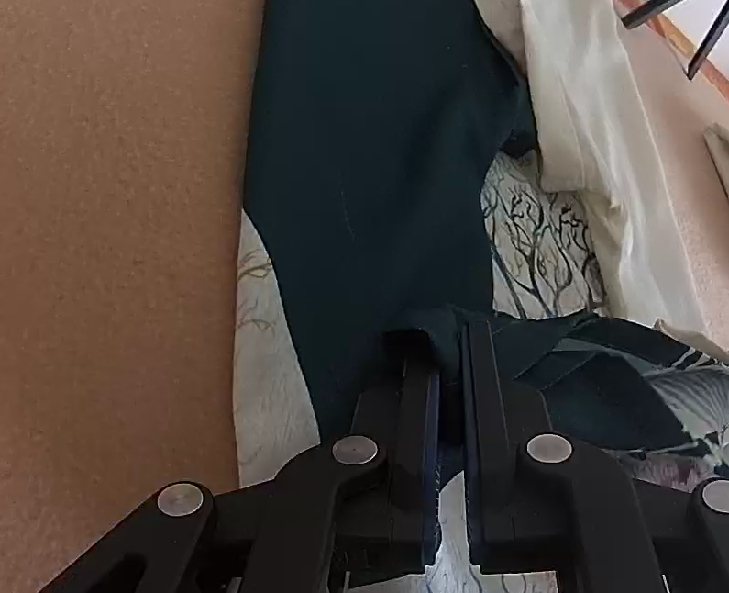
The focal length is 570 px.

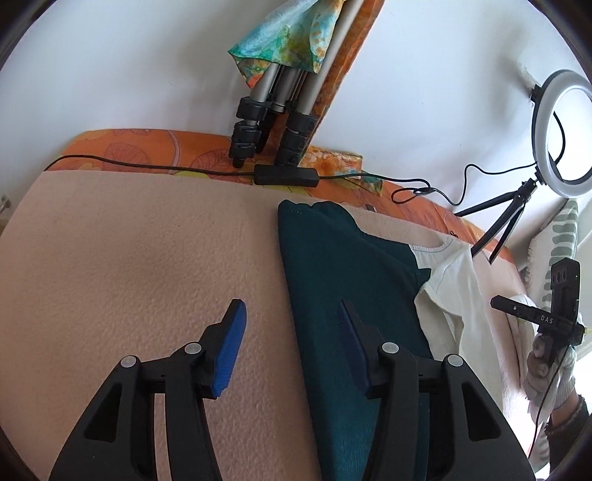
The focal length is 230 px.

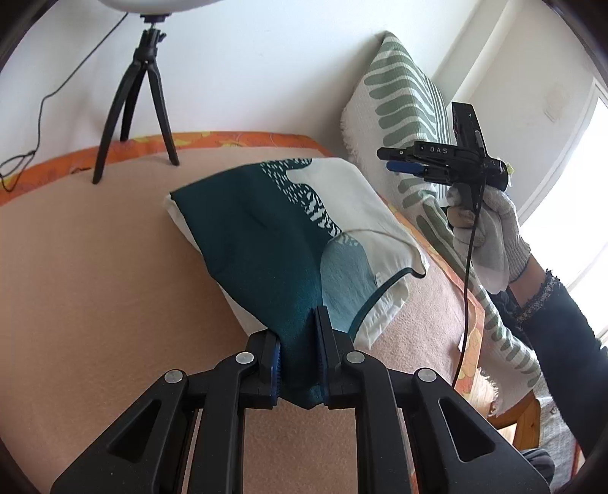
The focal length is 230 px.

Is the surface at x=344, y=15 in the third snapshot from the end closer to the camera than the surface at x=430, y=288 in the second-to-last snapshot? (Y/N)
N
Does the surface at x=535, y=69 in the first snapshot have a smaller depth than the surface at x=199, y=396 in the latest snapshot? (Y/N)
N
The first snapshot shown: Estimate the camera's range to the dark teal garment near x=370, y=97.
212 mm
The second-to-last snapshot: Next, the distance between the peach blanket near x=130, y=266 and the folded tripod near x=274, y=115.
198 mm
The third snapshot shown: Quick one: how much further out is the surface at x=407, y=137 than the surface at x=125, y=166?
283 mm
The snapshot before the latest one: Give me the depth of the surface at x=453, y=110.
223 mm
